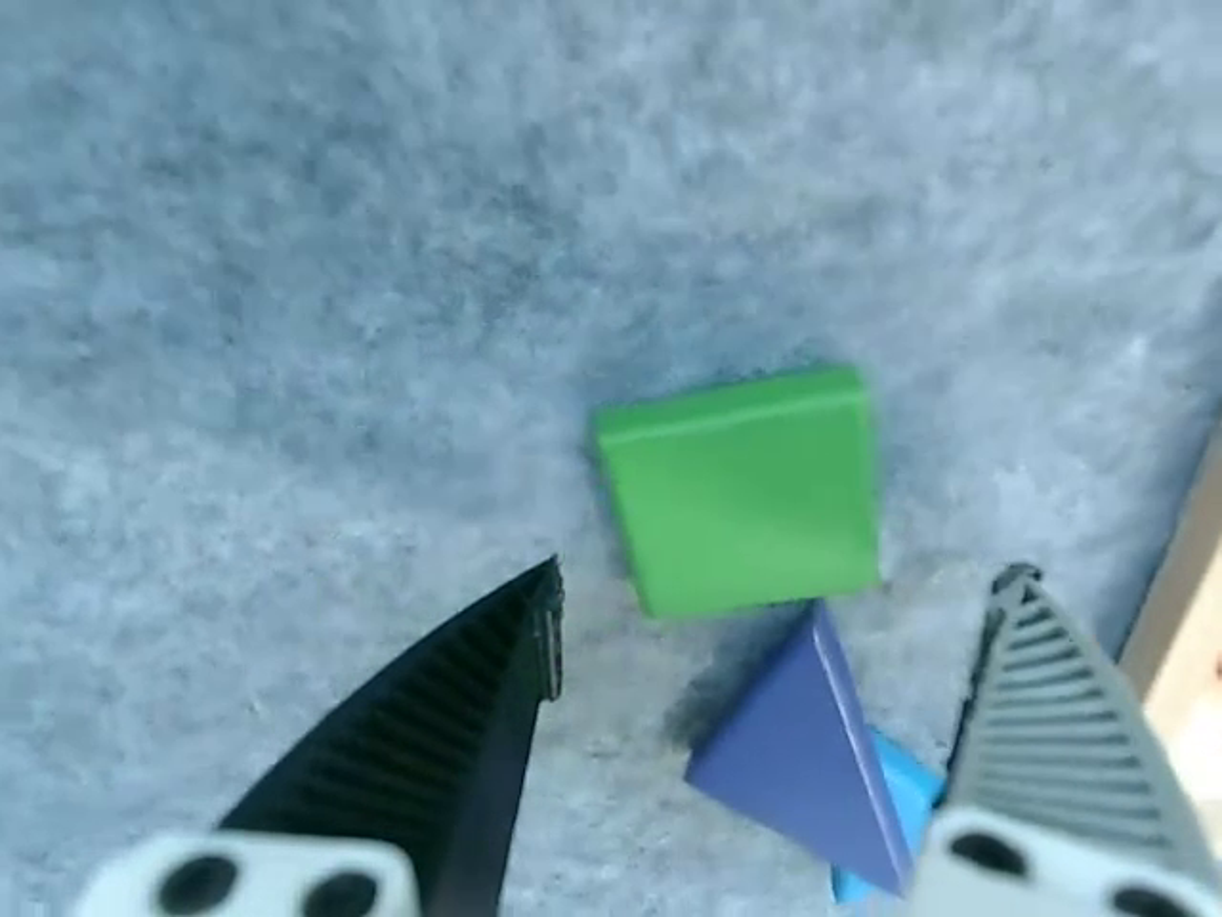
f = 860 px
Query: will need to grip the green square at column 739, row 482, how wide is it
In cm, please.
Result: 3 cm
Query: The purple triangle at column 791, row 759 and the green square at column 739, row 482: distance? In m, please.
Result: 0.06 m
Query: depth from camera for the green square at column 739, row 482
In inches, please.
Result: 4 in
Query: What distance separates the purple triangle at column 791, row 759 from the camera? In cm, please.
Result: 15 cm
